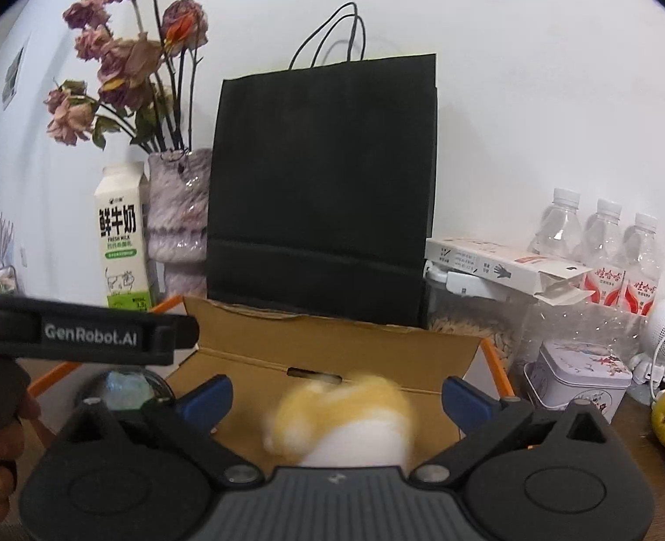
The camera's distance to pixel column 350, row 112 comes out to 28.0cm.
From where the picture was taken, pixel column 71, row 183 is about 67.3cm away.
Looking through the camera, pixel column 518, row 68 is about 29.5cm away.
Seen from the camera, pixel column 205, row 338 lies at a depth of 34.9cm.
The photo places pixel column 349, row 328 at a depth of 30.1cm.
